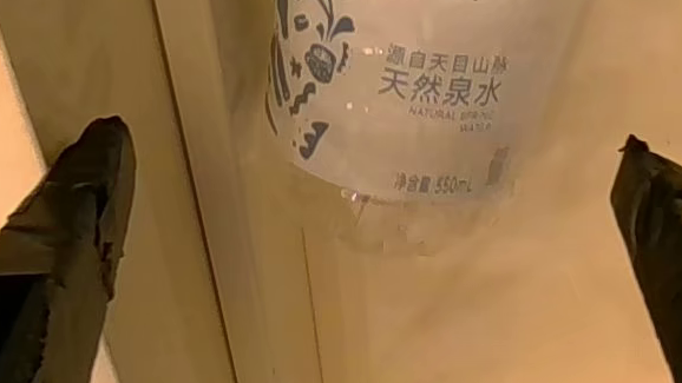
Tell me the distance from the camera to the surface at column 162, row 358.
6.4 inches.
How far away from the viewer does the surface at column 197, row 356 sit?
7.4 inches.
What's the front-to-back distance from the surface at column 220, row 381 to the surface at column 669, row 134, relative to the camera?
2.4 inches.
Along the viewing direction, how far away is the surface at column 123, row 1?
6.0 inches.
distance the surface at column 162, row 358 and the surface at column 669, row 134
7.6 inches.
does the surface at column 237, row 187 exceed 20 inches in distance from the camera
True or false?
False.
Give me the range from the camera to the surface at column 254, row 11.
8.1 inches.
